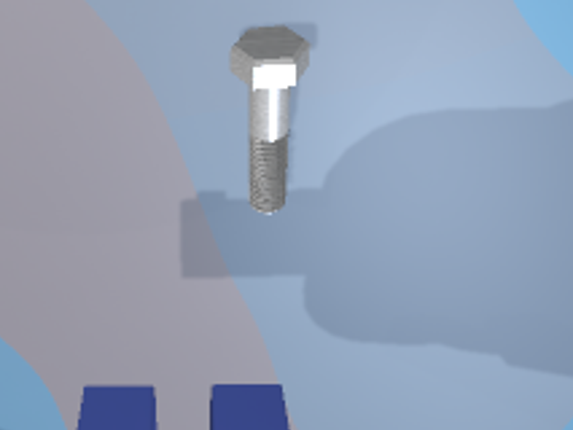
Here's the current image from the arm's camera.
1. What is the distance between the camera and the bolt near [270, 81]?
4.2 inches
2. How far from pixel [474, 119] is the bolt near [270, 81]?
1.5 inches
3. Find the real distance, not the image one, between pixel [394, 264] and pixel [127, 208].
2.0 inches
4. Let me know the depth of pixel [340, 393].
6.9 inches
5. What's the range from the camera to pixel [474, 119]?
5.1 inches
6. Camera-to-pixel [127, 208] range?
5.1 inches
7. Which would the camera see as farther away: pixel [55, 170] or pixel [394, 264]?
Pixel [394, 264]
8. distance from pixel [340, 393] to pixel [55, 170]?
3.4 inches
